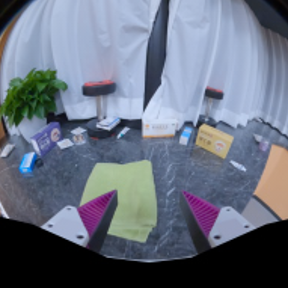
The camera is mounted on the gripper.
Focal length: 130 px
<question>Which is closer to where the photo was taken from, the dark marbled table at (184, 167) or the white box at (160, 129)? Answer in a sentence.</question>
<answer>Of the dark marbled table at (184, 167) and the white box at (160, 129), the lower depth value goes to the dark marbled table.</answer>
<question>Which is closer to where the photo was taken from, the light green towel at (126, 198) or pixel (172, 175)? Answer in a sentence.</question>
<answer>Of the light green towel at (126, 198) and pixel (172, 175), the lower depth value goes to the light green towel at (126, 198).</answer>
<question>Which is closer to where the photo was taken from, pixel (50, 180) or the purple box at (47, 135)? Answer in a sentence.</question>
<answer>Of pixel (50, 180) and the purple box at (47, 135), the lower depth value goes to pixel (50, 180).</answer>
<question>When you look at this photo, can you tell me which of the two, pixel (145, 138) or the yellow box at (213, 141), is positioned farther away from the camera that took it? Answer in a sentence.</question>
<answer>Ranking pixel (145, 138) and the yellow box at (213, 141) by depth, the farther comes out as pixel (145, 138).</answer>
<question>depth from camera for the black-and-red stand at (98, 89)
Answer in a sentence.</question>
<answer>In this image, the depth of the black-and-red stand at (98, 89) is roughly 50.7 cm.</answer>
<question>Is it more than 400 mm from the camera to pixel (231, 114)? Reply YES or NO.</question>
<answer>YES.</answer>
